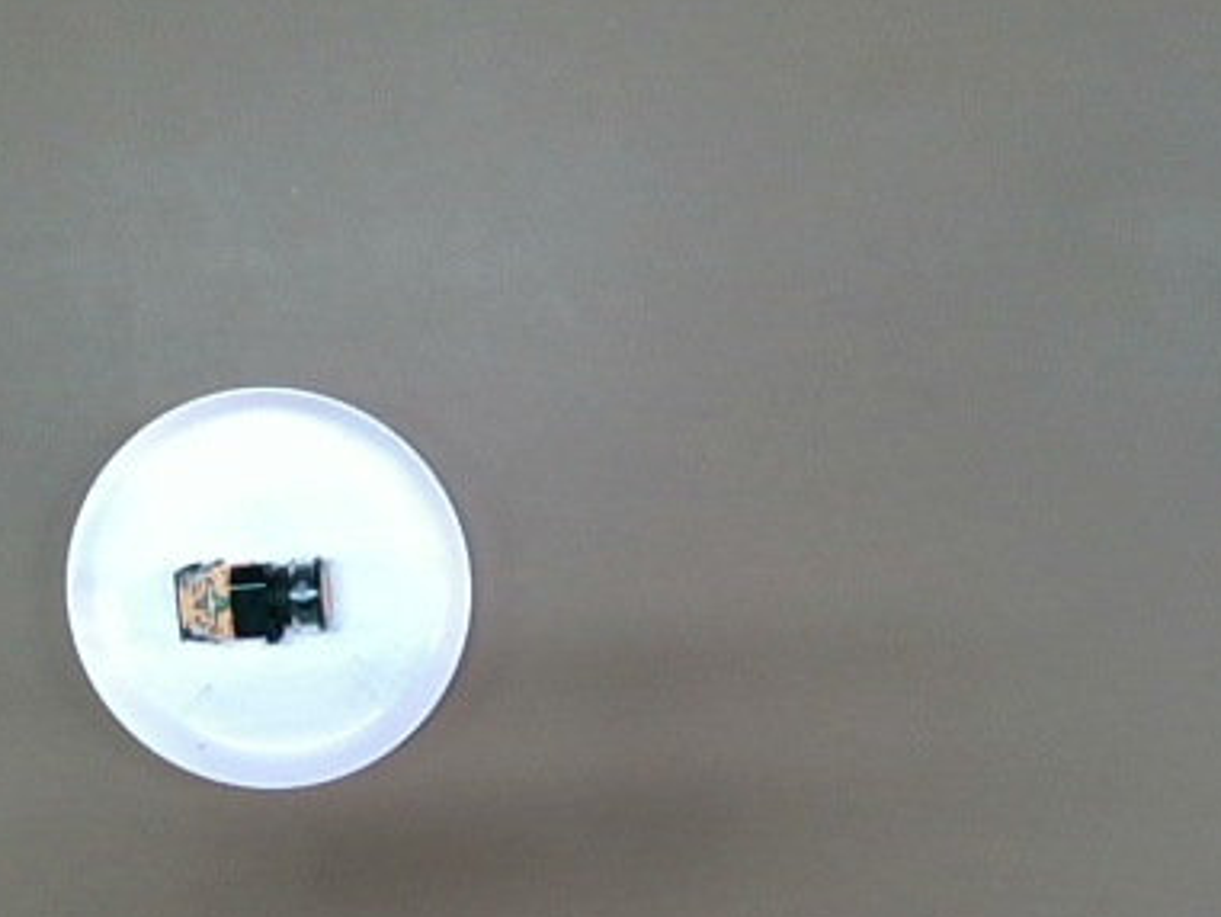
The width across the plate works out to 185 mm.
